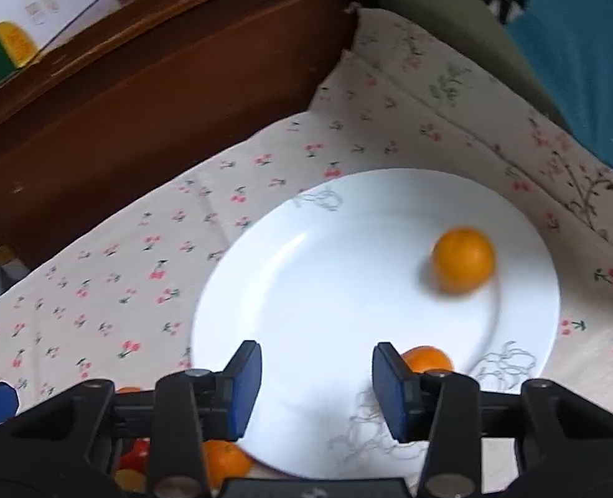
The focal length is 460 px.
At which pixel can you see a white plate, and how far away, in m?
[319, 296], 0.273 m

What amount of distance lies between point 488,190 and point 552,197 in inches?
1.95

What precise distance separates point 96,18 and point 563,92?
1.168 ft

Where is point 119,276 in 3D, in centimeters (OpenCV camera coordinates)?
(-15.2, 2.3, 35.5)

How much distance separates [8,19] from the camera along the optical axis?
1.014 ft

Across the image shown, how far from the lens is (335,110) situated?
0.393m

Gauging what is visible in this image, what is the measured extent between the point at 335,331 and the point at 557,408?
0.180 meters

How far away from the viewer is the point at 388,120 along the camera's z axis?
0.338 m

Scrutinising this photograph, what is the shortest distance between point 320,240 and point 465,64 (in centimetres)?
14.4

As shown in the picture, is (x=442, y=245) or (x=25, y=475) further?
(x=442, y=245)

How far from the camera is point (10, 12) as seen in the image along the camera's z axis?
1.028 ft

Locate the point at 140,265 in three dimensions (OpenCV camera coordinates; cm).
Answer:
(-13.3, 1.4, 35.5)

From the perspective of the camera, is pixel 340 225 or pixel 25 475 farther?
pixel 340 225

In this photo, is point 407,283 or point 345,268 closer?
point 407,283

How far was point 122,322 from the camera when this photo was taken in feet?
1.054

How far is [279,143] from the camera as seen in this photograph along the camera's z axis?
394mm

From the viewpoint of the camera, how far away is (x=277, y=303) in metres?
0.281

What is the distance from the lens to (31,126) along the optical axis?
14.49 inches
